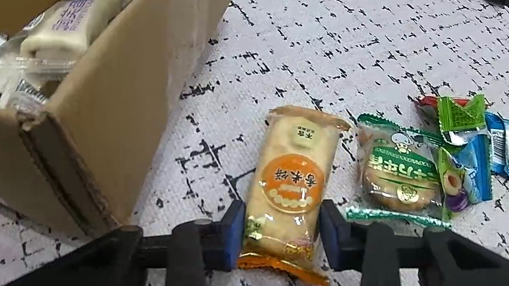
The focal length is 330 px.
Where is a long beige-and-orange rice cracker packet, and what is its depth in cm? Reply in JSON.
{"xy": [292, 184], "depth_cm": 14.7}
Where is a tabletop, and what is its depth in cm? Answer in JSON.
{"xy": [377, 32], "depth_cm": 29.7}
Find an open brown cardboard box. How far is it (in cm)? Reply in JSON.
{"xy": [118, 81], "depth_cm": 9.2}
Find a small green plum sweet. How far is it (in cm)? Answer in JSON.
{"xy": [451, 184], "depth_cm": 18.3}
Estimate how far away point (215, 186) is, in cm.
16.9
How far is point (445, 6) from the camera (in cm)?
37.9
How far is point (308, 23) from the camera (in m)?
0.281
